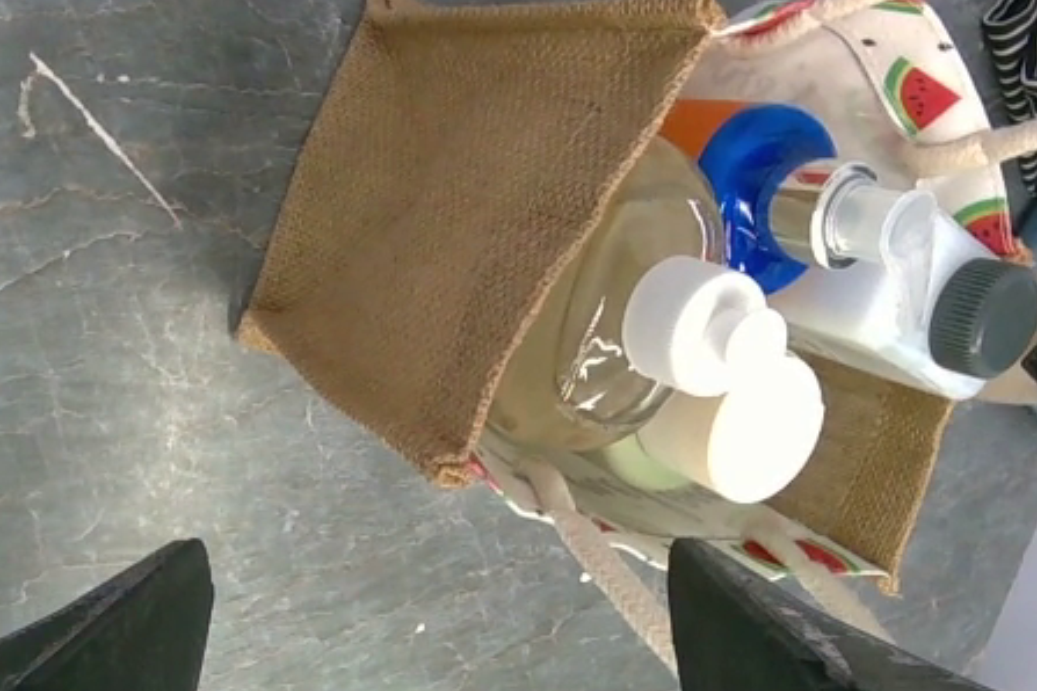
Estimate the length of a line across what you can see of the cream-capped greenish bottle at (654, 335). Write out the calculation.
True span ~ 4.8 cm
Opposite edges: (563, 274), (729, 386)
Span in pixels = sqrt((729 - 563)**2 + (386 - 274)**2) = 200 px
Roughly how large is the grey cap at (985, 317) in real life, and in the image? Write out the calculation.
True span ~ 3.4 cm
Opposite edges: (971, 374), (999, 261)
Span in pixels = sqrt((999 - 971)**2 + (374 - 261)**2) = 116 px
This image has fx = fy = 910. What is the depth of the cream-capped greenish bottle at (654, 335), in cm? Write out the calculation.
Distance = focal length * true span / span in pixels = 910 * 4.8 / 200 = 21.8 cm
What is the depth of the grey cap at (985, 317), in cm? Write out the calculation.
Distance = focal length * true span / span in pixels = 910 * 3.4 / 116 = 26.7 cm
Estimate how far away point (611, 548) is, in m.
0.238
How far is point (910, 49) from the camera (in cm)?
28.2
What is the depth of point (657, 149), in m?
0.231
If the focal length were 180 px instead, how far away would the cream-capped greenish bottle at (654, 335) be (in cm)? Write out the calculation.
Distance = focal length * true span / span in pixels = 180 * 4.8 / 200 = 4.3 cm
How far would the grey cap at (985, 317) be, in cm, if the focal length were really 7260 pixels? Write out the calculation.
Distance = focal length * true span / span in pixels = 7260 * 3.4 / 116 = 212.8 cm
